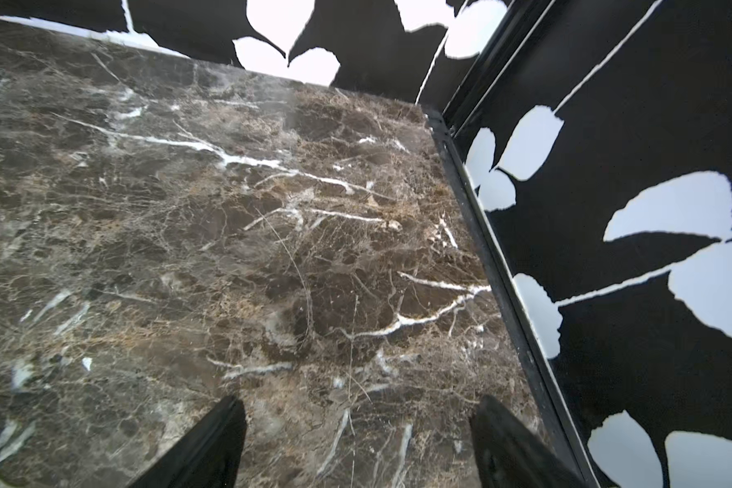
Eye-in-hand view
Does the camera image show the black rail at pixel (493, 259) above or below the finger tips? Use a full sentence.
In the camera image, the black rail at pixel (493, 259) is above the finger tips.
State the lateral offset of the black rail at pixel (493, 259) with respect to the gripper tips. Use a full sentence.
Lining my fingers up with the black rail at pixel (493, 259) takes a sideways move of 0.173 meters to the right.
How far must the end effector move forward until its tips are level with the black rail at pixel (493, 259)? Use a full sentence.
The black rail at pixel (493, 259) lies ahead of the gripper tips, along the gripper axis, by 0.244 meters.
